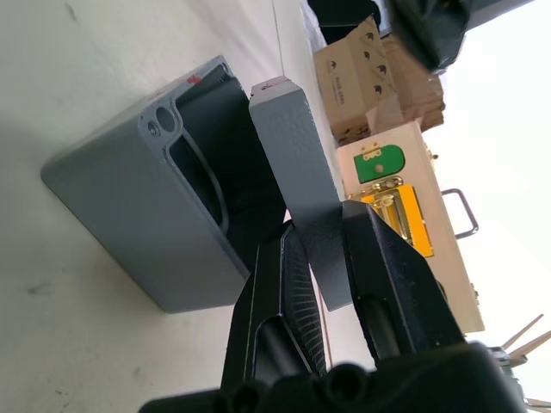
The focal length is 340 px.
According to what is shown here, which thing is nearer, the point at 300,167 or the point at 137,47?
the point at 300,167

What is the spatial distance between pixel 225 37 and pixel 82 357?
211 millimetres

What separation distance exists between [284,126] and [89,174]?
5.3 cm

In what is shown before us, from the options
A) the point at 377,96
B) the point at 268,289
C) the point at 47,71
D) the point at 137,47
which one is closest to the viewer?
the point at 268,289

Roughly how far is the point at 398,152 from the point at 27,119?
19.28 inches

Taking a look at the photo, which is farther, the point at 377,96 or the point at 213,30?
the point at 377,96

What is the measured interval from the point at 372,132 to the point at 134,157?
537 millimetres

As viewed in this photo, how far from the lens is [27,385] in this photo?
0.075 m

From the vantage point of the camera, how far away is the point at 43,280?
0.082m

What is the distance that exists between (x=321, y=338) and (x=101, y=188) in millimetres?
69

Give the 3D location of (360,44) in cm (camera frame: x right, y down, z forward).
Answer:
(13.8, -26.6, 56.5)

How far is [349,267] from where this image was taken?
67mm

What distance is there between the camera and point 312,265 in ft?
0.328

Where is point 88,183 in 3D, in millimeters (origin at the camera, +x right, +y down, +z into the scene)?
(-51, -5, 91)

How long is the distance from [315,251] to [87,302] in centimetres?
6.5

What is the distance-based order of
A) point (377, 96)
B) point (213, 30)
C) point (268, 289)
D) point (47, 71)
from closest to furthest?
point (268, 289) < point (47, 71) < point (213, 30) < point (377, 96)

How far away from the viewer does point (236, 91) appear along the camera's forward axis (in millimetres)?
139

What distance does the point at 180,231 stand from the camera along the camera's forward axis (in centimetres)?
9.8

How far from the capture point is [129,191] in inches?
3.62

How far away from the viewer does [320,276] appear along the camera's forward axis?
0.102 m

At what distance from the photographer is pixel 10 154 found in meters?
0.082

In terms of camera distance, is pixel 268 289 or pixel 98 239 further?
pixel 98 239

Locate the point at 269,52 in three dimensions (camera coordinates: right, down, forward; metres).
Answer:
(-0.009, -0.152, 0.343)
